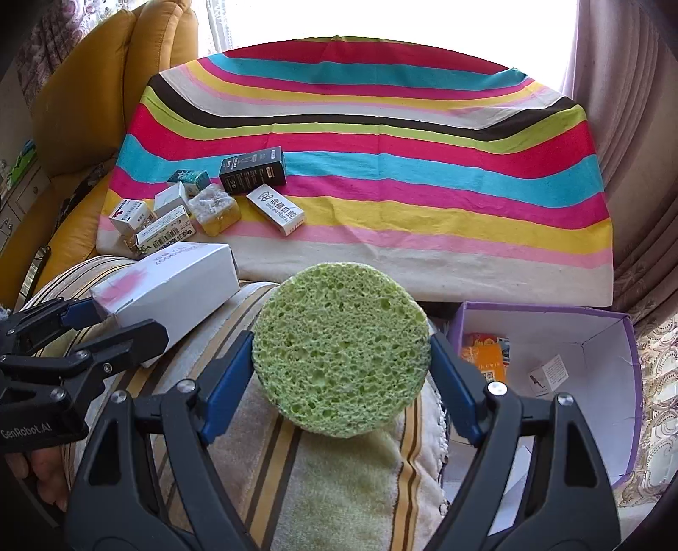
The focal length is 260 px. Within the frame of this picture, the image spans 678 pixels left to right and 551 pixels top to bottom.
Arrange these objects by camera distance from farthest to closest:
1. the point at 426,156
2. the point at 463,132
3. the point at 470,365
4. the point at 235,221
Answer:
the point at 463,132
the point at 426,156
the point at 235,221
the point at 470,365

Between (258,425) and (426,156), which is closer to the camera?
(258,425)

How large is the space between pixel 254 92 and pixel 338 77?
209mm

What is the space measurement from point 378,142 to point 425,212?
16.7 cm

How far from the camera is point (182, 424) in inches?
2.06

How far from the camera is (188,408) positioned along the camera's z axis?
0.060 m

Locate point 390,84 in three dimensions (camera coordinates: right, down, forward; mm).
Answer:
(117, -440, 523)

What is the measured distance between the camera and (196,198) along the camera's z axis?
0.281 meters

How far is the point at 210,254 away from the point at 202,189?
0.802ft

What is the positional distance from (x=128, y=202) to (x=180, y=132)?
23.0 cm

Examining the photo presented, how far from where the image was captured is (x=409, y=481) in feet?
0.297

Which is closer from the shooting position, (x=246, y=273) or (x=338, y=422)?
(x=338, y=422)

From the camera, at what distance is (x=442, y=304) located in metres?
0.235

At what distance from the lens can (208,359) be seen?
0.376 feet

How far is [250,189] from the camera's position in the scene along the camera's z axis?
1.042ft

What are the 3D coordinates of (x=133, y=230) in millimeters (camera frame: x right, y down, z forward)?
(-278, -44, 263)

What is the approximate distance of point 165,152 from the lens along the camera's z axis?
38.9 cm
